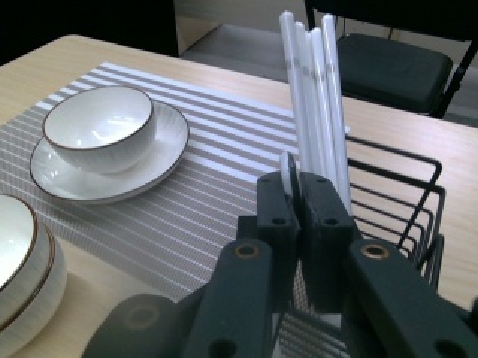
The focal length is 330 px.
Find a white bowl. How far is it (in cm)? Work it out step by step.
Location: (99, 126)
Endpoints: (50, 142), (152, 120)
Size in the image = √((152 − 50)² + (142 − 120)²) = 104 px
Actual size ≈ 10.8 cm
Distance = focal length × actual size ÷ size in the image = 330 × 10.8 ÷ 104 = 34.3 cm
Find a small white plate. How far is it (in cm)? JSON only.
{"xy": [72, 184], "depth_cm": 37.1}
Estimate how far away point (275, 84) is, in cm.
52.5
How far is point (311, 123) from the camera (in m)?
0.200
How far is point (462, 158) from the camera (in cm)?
40.2
